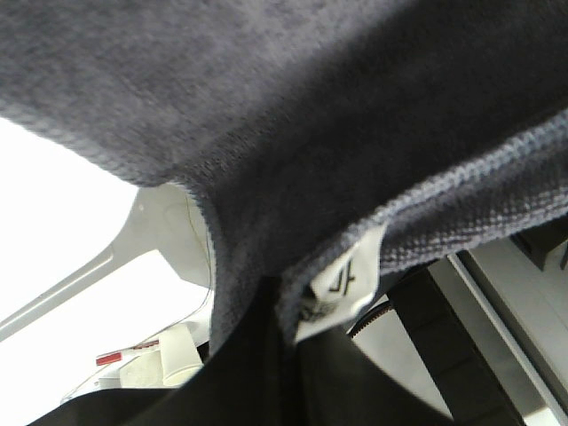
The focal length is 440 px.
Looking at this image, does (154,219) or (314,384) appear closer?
(314,384)

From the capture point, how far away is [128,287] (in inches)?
32.98

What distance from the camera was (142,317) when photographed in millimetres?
918

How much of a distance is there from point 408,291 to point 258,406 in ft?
0.996

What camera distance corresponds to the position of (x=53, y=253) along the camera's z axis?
14.0 cm

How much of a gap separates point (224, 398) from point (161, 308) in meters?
0.911

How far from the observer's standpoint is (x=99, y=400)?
0.238 meters

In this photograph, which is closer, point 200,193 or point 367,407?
point 367,407

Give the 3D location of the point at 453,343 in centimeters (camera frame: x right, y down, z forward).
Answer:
(12.6, 11.0, 32.5)

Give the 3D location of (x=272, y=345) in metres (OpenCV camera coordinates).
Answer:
(-0.002, 0.029, 0.082)

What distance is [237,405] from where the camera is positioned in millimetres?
63

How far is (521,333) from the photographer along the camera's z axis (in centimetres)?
36.4

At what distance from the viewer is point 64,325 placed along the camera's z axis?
860 millimetres

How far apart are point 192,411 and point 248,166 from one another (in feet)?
0.280

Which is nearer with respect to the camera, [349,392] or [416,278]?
[349,392]

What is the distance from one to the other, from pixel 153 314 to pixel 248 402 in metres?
0.927

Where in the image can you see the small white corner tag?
[342, 287]

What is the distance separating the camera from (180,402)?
64 mm
